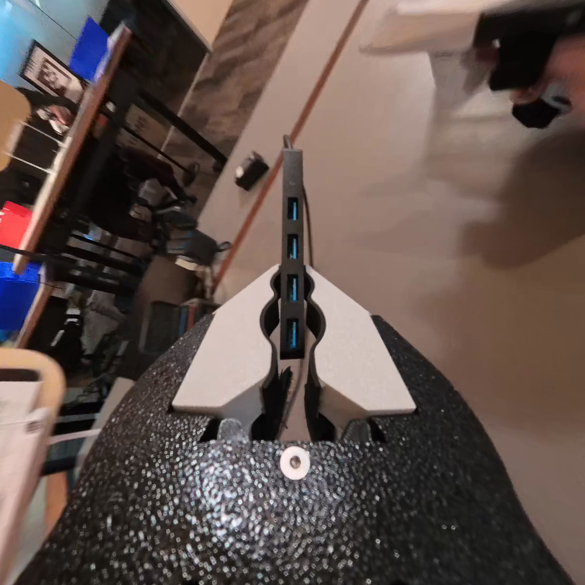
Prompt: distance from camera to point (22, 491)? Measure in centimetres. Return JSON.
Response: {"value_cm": 23.9}

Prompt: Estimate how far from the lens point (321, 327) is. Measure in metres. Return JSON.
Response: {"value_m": 0.093}

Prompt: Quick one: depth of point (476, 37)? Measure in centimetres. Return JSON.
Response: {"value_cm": 12.3}

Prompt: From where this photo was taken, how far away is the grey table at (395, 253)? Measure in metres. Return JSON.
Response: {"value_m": 0.245}

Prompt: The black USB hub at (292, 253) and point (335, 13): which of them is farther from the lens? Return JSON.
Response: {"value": "point (335, 13)"}

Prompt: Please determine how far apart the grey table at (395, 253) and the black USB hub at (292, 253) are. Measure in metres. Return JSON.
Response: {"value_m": 0.162}

